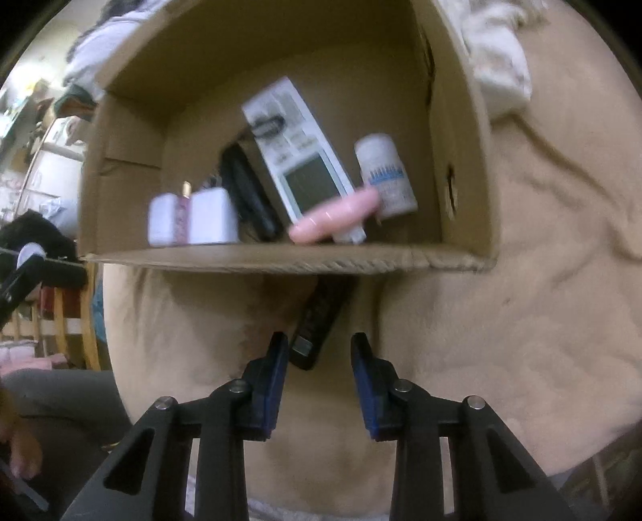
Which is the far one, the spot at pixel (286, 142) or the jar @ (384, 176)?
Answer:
The spot at pixel (286, 142)
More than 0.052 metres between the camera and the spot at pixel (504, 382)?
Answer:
Yes
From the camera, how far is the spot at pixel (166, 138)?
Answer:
Approximately 0.219 metres
